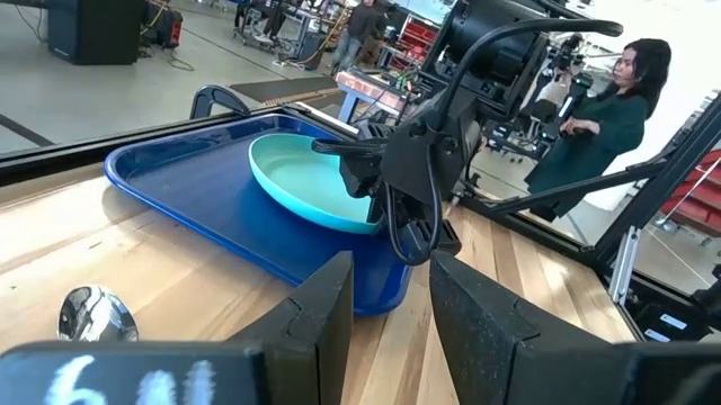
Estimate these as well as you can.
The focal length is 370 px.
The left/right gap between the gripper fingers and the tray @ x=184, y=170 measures 9.4 in to the left.
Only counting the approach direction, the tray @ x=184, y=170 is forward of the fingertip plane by 13.8 in.
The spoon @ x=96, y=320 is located 9.2 in from the end effector's fingertips.
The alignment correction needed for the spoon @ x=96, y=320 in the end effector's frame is 7.4 in to the left and 3.8 in down.
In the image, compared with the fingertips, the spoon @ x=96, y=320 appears lower.
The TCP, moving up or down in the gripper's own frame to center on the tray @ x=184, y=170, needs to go 2.3 in down.
